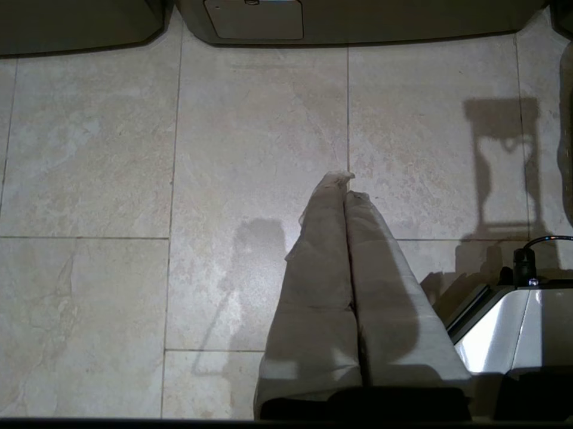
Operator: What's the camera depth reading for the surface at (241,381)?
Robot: Roughly 678 millimeters from the viewpoint.
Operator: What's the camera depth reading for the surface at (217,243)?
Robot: Roughly 717 millimeters from the viewpoint.
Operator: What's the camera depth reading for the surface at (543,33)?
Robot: Roughly 730 millimeters from the viewpoint.
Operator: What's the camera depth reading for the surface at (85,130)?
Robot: Roughly 762 millimeters from the viewpoint.
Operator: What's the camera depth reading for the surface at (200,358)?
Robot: Roughly 687 millimeters from the viewpoint.
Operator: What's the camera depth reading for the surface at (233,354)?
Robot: Roughly 685 millimeters from the viewpoint.
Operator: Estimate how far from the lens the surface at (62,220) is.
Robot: 741 millimeters from the camera.
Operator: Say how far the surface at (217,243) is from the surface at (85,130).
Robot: Approximately 340 millimeters.
